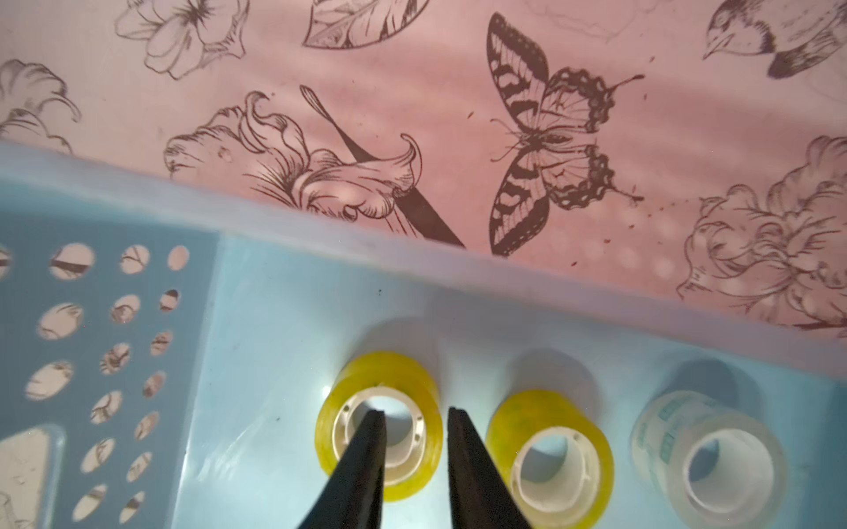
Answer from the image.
Please check if the fingers are aligned to the yellow tape roll near x=563, y=502 within 30mm. (Y/N)
=> N
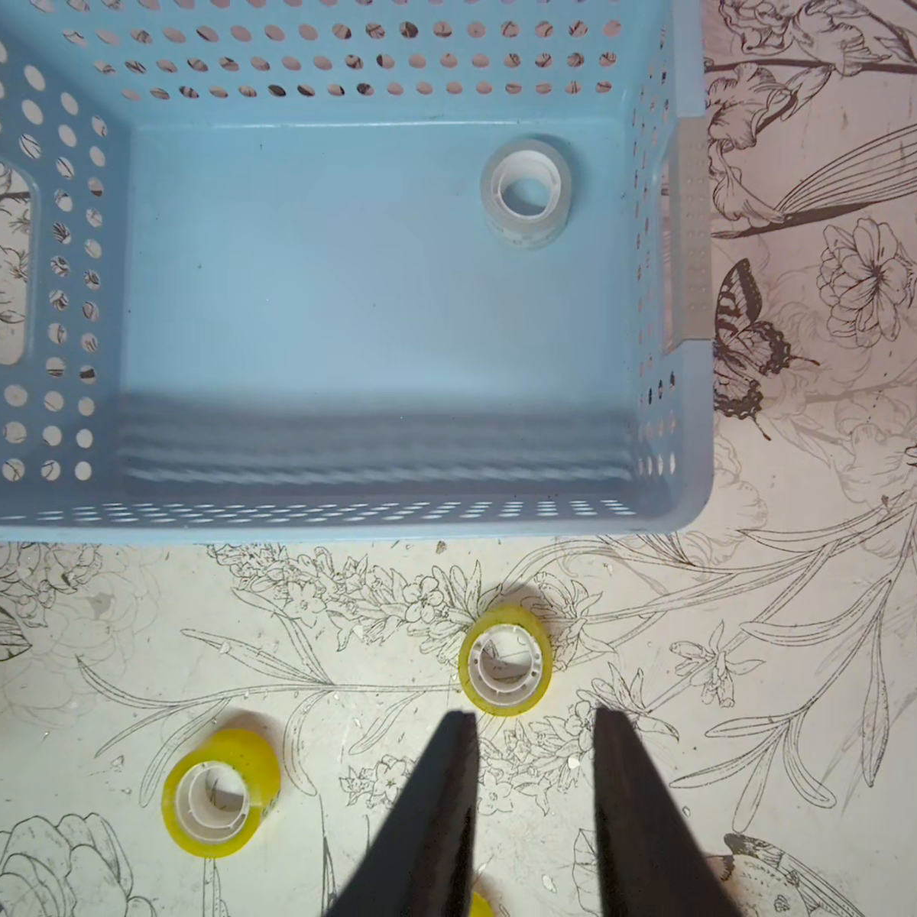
Please check if the fingers are aligned to the colourless tape roll near x=529, y=176 within 40mm. (Y/N)
=> N
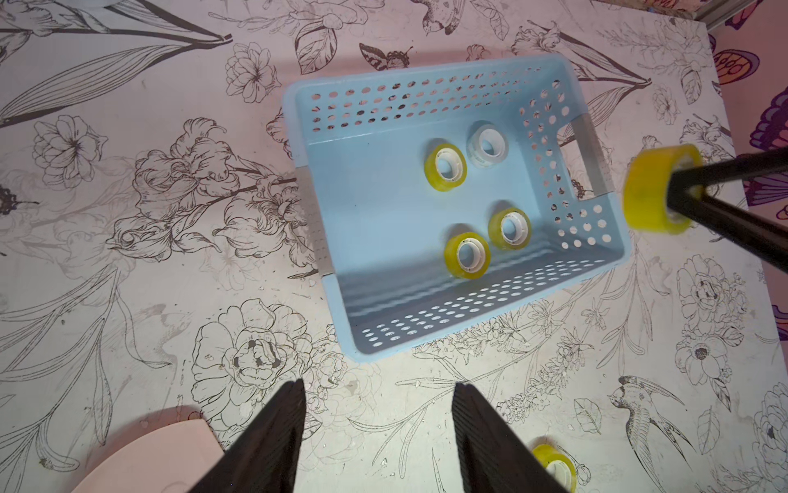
Please check if the fingers are aligned to the small glossy yellow tape roll near x=447, y=151 within 50mm. (Y/N)
=> N
